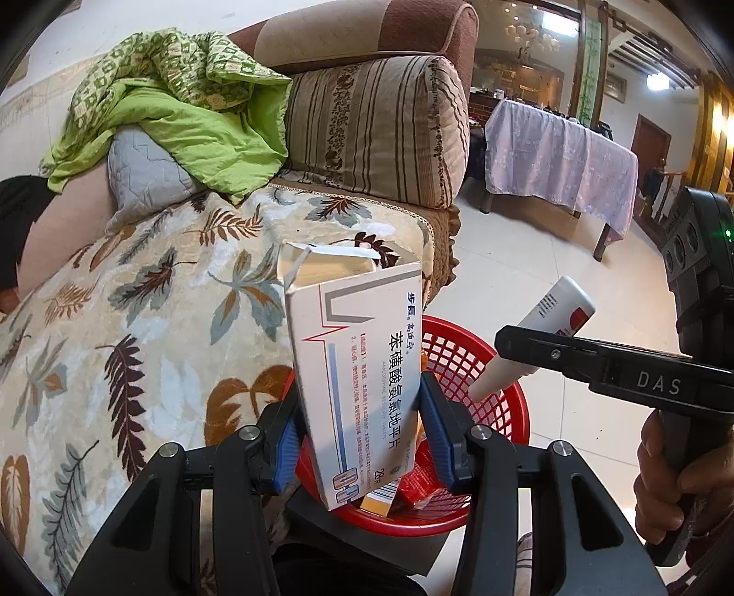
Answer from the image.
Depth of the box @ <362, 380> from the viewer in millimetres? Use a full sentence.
The range from the camera to the box @ <362, 380> is 88 millimetres.

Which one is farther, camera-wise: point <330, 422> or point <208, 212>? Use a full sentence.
In this photo, of point <330, 422> and point <208, 212>, the more distant one is point <208, 212>.

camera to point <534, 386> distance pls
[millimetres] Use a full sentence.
The distance between the lens and point <534, 386> is 722 millimetres.

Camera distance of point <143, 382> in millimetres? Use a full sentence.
The camera is separated from point <143, 382> by 207 millimetres.

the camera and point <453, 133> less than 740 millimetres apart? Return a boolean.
True

